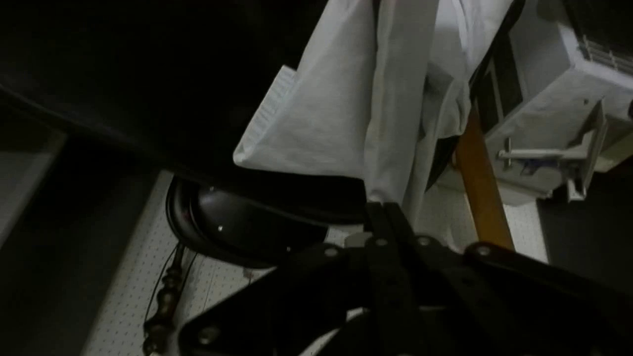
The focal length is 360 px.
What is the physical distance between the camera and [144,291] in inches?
37.93

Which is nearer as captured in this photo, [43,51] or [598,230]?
[43,51]

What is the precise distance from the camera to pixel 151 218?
1.074 m

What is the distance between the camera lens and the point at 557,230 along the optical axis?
1.284 m

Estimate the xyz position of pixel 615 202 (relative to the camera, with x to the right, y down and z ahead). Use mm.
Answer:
(892, 68, 1095)

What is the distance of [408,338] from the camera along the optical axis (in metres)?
0.075

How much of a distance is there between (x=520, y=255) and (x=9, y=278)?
0.883 meters

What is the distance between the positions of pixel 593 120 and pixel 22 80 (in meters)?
1.145

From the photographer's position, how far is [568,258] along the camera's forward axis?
4.047ft

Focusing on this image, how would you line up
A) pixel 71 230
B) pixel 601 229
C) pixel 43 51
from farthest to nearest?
1. pixel 601 229
2. pixel 71 230
3. pixel 43 51

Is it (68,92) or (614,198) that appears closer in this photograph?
(68,92)

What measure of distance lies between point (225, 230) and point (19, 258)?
0.422m

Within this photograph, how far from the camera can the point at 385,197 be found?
18.4 cm

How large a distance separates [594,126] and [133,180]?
126.1 centimetres

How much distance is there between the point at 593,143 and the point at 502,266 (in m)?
1.074

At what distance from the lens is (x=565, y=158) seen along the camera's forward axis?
104.1 cm

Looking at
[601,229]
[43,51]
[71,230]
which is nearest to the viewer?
[43,51]

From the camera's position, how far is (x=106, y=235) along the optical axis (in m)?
0.944

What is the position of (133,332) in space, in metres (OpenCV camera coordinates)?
(-0.465, 0.382, 0.909)

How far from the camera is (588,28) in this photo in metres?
0.873

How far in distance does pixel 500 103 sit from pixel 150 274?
110.1 centimetres

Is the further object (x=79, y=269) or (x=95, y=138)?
(x=79, y=269)

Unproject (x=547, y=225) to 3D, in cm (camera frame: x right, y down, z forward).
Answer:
(83.4, 16.5, 132.8)
